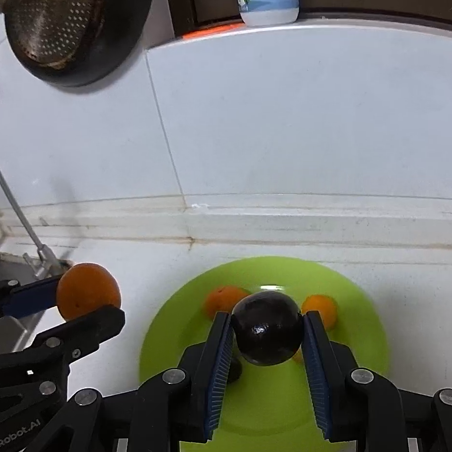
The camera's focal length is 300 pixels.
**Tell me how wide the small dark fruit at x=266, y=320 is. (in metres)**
It's about 0.026 m across.

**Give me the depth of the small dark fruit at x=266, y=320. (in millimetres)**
106 mm, roughly.

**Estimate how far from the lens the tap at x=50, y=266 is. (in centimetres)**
Close to 35.3 cm.

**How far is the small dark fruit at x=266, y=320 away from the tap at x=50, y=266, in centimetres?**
Somewhere around 40.2 cm.

